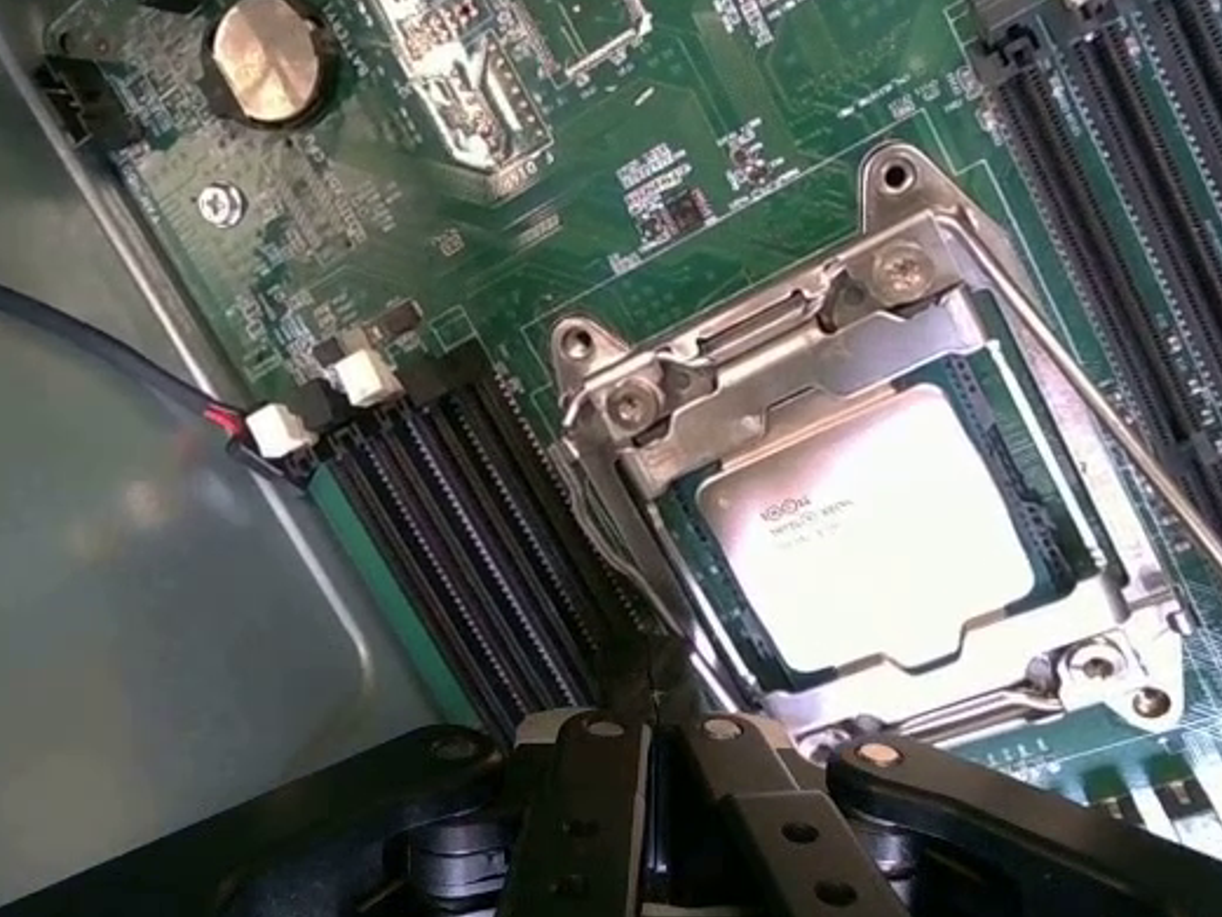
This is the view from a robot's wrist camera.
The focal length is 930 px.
Reading the scene left to right like a line of text, which comes first, the coin battery seen at (270, 57) or the thin metal socket lever?
Options: the coin battery | the thin metal socket lever
the coin battery

If this photo were flipped upside down, would the coin battery seen at (270, 57) appear below the thin metal socket lever?
Options: yes | no
yes

If the cpu were in the middle of the frame, which direction, left or right, would the camera turn to put the coin battery seen at (270, 57) there instead?
Options: right | left
left

If the wrist camera were rolled a full turn about its viewing axis before the shot, which side of the cpu would the thin metal socket lever appear on, right or left?
Options: left | right
right

Going from the bottom of the image toward the top, which do you get to later: the coin battery seen at (270, 57) or the thin metal socket lever?
Options: the coin battery | the thin metal socket lever
the coin battery

